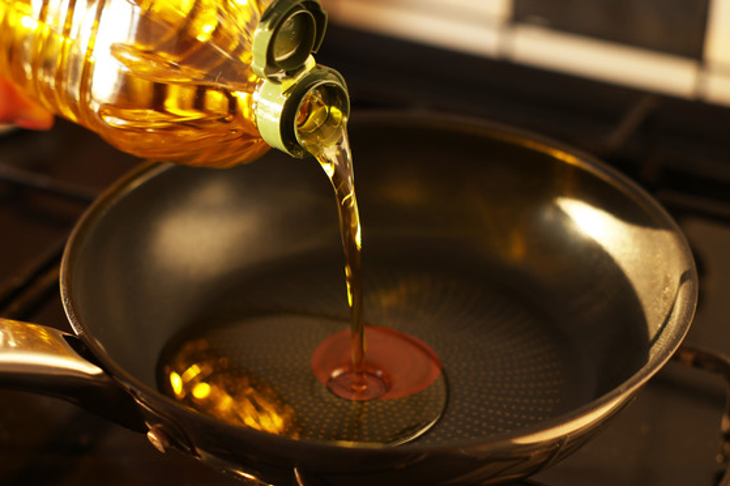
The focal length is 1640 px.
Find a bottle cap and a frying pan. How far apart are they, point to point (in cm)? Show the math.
Bottle cap: at (302, 110), depth ≈ 61.5 cm
Frying pan: at (435, 276), depth ≈ 72.2 cm
Difference across the image ≈ 8.6 cm
Depth difference = 72.2 − 61.5 = 10.7 cm
Straight-line distance = √(difference across the image² + depth difference²) = √(8.6² + 10.7²) = 13.7 cm
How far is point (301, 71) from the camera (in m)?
0.60
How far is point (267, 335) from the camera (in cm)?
69.3
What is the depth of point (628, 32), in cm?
83.2
